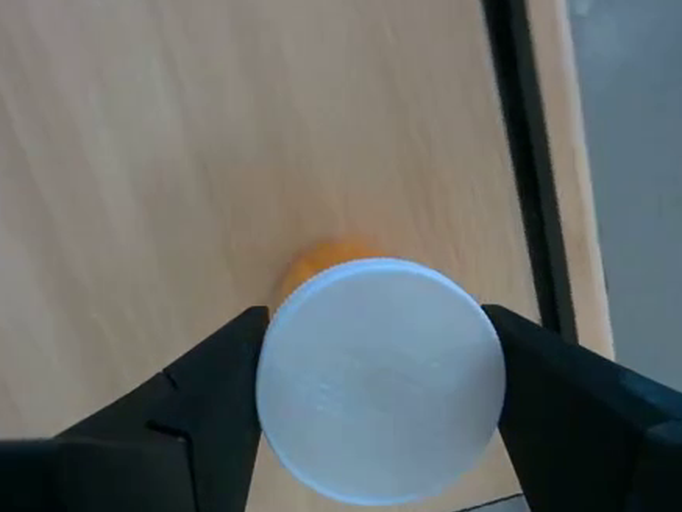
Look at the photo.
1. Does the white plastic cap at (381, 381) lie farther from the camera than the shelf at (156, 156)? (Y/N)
N
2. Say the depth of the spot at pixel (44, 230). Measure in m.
0.145 metres
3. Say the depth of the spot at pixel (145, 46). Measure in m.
0.133 metres
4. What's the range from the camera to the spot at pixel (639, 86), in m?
0.983 metres
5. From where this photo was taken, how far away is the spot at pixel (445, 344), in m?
0.087 metres
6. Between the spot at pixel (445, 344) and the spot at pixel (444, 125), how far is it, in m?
0.077 metres
